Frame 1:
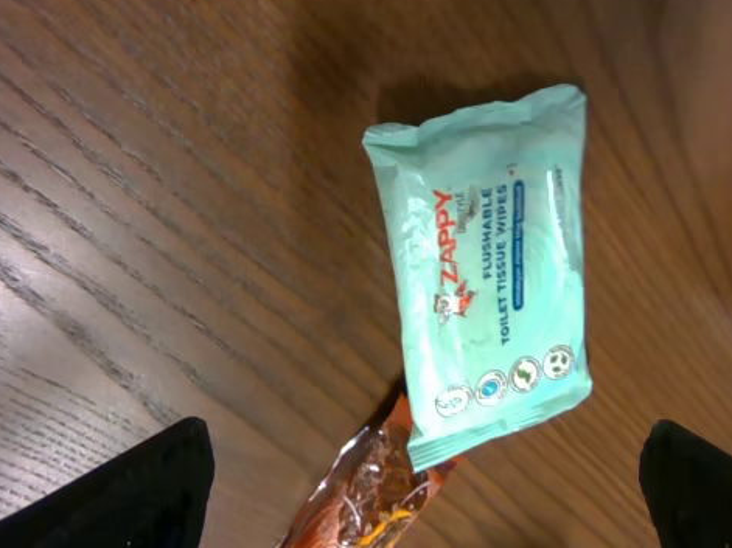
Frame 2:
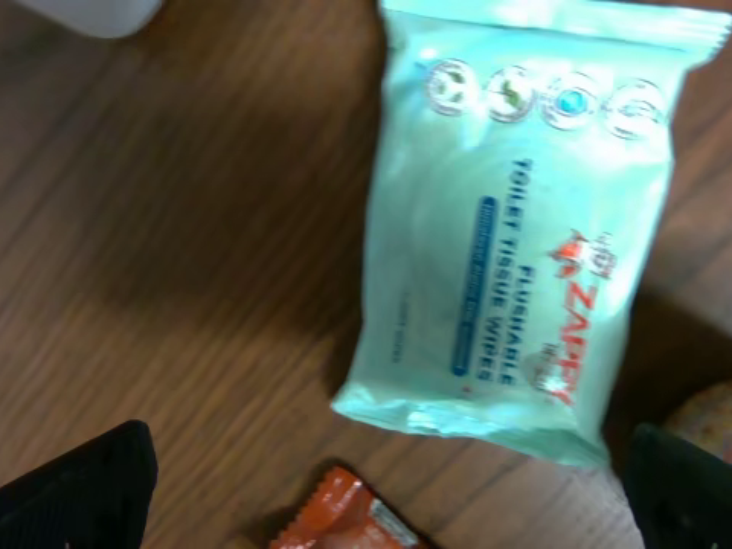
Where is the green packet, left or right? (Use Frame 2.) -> Right.
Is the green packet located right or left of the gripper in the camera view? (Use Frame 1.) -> Right.
